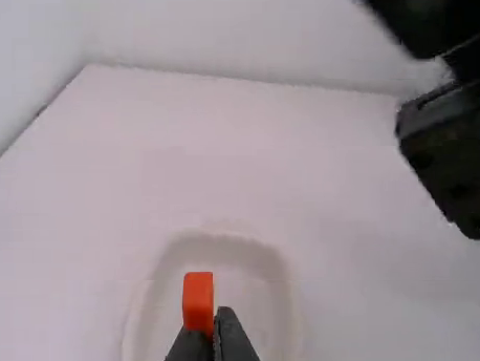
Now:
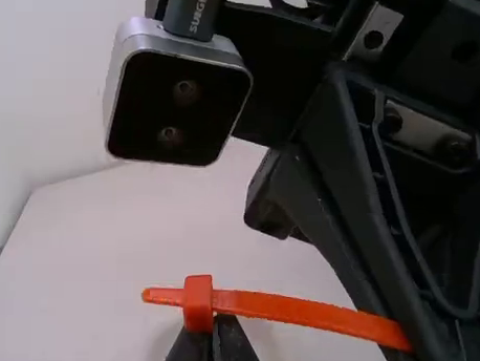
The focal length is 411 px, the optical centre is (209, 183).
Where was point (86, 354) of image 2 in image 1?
[94, 239]
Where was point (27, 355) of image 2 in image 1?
[39, 219]
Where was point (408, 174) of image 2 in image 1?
out of view
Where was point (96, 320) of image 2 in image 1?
[112, 213]
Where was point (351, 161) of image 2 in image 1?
moved
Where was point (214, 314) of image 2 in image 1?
on the gripper
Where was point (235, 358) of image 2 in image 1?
on the gripper
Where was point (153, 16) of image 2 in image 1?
moved
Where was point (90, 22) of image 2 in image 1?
out of view
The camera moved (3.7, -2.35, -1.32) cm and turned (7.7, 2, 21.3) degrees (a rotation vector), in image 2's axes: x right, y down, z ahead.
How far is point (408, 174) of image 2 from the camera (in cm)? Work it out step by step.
Match in image 1: out of view, so can't triangulate
Estimated depth ≈ 11.9 cm
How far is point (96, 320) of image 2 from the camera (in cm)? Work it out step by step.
Match in image 1: (112, 213)
Lens distortion: small
Without the rotation = (112, 213) rotated by (-7.7, -2, -21.3) degrees = (123, 306)
Parallax in x = 123 - 96 = 27 px
Pixels from centre = 123 - 209 = -86 px
Depth = (focal length × move right - pixels from centre × move ahead) / parallax = (411 × 3.7 - (-86) × (-1.32)) / 27 = (1520.7 - 113.52) / 27 = 1407.18 / 27 = 52.1 cm
